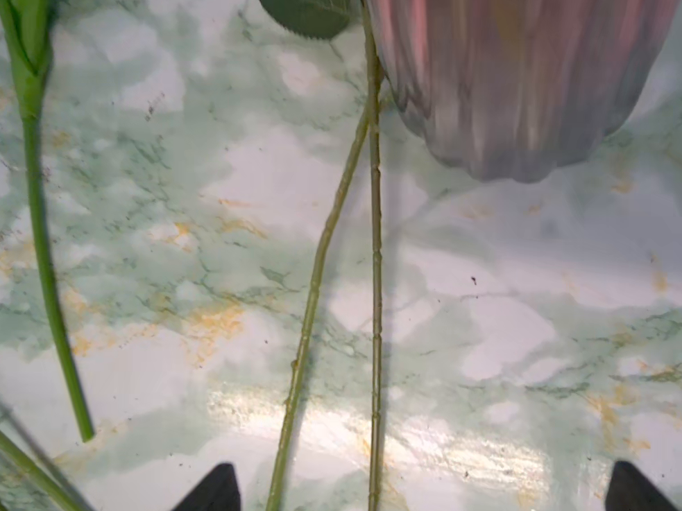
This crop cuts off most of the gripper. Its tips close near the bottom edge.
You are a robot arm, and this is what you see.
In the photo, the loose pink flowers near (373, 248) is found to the left of the gripper.
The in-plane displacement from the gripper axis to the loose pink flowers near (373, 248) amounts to 1.9 cm left and 2.2 cm down.
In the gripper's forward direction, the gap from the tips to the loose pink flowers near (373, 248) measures 13.3 cm.
